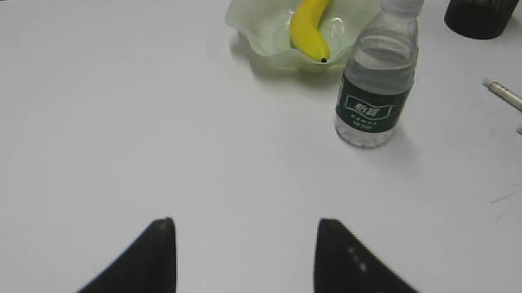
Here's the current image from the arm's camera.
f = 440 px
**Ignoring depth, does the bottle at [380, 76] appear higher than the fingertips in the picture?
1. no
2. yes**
2

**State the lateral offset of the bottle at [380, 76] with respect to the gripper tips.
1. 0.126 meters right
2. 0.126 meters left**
1

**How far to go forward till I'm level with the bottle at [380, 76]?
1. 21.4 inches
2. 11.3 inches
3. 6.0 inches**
2

